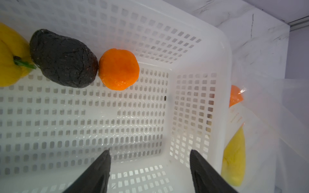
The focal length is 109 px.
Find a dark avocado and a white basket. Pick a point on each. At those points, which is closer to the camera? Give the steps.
Dark avocado: pixel (63, 58), depth ≈ 12.0 cm
White basket: pixel (200, 50), depth ≈ 17.2 cm
Depths: 12.0 < 17.2
Answer: dark avocado
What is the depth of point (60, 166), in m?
0.176
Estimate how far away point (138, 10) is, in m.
0.113
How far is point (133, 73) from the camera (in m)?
0.165
